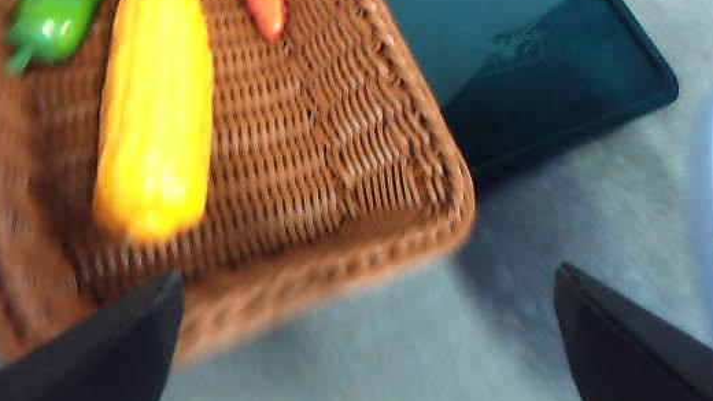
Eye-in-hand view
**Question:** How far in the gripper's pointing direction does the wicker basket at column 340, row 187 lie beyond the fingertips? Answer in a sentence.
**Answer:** Along the tool axis, the wicker basket sits beyond the tool tip by 7.4 inches.

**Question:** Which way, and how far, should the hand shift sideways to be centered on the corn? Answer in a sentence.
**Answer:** Lining my fingers up with the corn takes a sideways move of 3.5 inches left.

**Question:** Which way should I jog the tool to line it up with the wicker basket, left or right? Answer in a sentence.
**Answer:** To center on the wicker basket, the arm must translate left.

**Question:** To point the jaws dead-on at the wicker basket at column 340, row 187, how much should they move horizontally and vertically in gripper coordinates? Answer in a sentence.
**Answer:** The sideways and vertical offset from the gripper's axis to the wicker basket at column 340, row 187 is 0.7 inches left and 2.7 inches down.

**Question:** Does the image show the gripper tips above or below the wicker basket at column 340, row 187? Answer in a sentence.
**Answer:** The gripper tips appear below the wicker basket at column 340, row 187 in the image.

